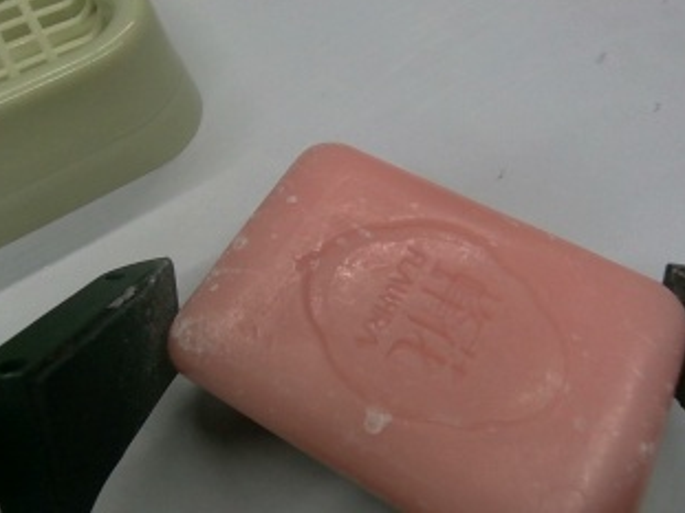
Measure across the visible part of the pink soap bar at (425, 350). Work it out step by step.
Physical size ≈ 6.8 cm
Endpoints: (219, 260), (655, 450)
Size in the image = √((655 - 219)² + (450 - 260)²) = 476 px
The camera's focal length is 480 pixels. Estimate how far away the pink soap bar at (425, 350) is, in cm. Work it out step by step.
Depth = focal length × physical size / size in the image = 480 × 6.8 / 476 = 6.9 cm
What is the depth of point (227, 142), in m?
0.129
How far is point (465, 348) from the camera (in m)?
0.066
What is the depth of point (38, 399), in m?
0.055
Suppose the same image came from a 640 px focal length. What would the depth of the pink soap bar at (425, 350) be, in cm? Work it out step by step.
Depth = focal length × physical size / size in the image = 640 × 6.8 / 476 = 9.1 cm
